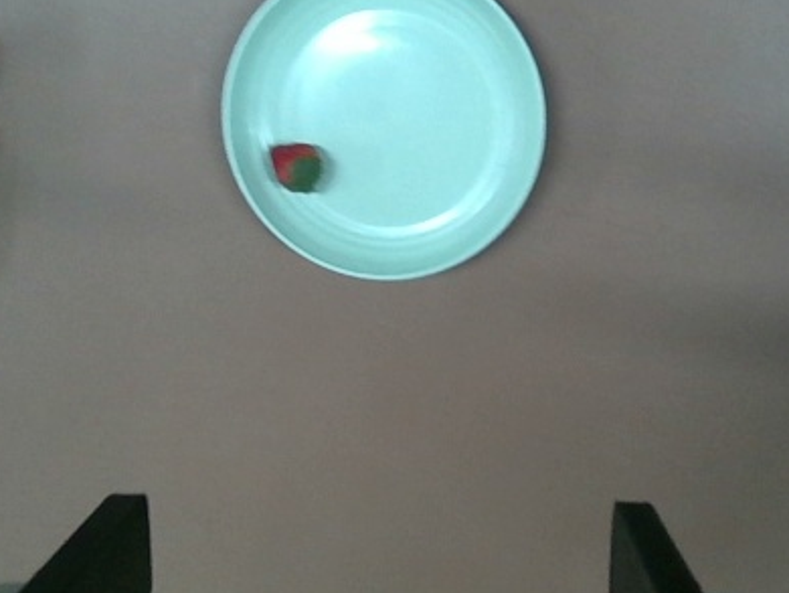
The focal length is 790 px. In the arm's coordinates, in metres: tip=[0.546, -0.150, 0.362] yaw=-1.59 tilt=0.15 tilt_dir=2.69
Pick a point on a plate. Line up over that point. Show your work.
Plate: at (381, 59)
Where the gripper would land: (448, 225)
Gap right in the picture ≈ -0.041 m
Gap up in the picture ≈ 0.105 m
Picture right, in the arm's axes = (cos(yaw), sin(yaw)) = (cos(-1.59), sin(-1.59)) = (-0.019, -1.000)
Picture up, in the arm's axes = (-sin(yaw), cos(yaw)) = (1.000, -0.019)
Move = gap right * picture right + gap up * picture up = -0.041 * (-0.019, -1.000) + 0.105 * (1.000, -0.019) = (0.106, 0.039) m
New position = tip + move = (0.546, -0.150) + (0.106, 0.039) = (0.652, -0.111) m
Length of the move = sqrt(0.106^2 + 0.039^2) = 0.113 m
Lined up before the move (within 0.02 m)? 0.113 >= 0.02, so no
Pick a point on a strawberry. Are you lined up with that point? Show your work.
Strawberry: at (296, 160)
Where the gripper would land: (448, 225)
Gap right in the picture ≈ -0.094 m
Gap up in the picture ≈ 0.045 m
Picture right, in the arm's axes = (cos(yaw), sin(yaw)) = (cos(-1.59), sin(-1.59)) = (-0.019, -1.000)
Picture up, in the arm's axes = (-sin(yaw), cos(yaw)) = (1.000, -0.019)
Move = gap right * picture right + gap up * picture up = -0.094 * (-0.019, -1.000) + 0.045 * (1.000, -0.019) = (0.047, 0.093) m
New position = tip + move = (0.546, -0.150) + (0.047, 0.093) = (0.593, -0.057) m
Length of the move = sqrt(0.047^2 + 0.093^2) = 0.104 m
Lined up (within 0.02 m)? 0.104 >= 0.02, so no
